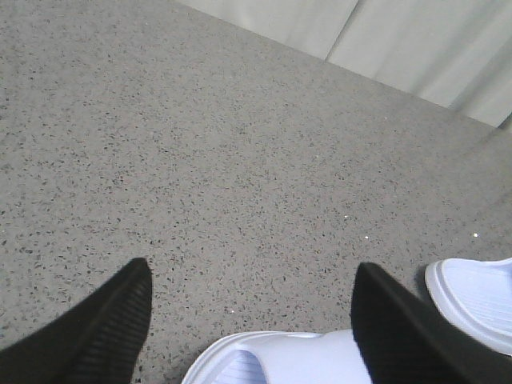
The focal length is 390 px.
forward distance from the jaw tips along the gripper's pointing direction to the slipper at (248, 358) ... 8.5 cm.
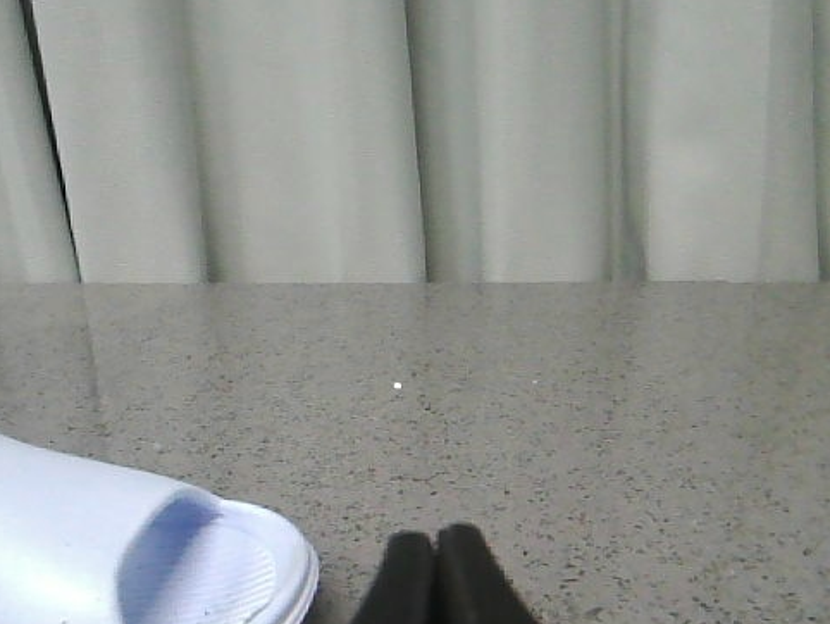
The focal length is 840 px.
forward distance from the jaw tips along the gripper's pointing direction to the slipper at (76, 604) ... 8.1 cm.
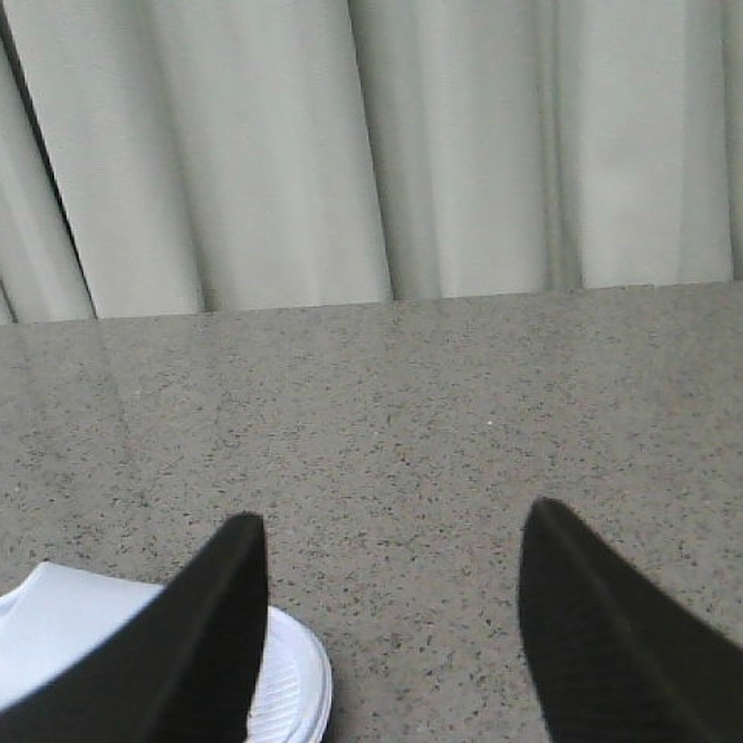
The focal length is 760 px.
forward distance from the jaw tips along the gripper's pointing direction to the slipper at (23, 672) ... 11.6 cm.
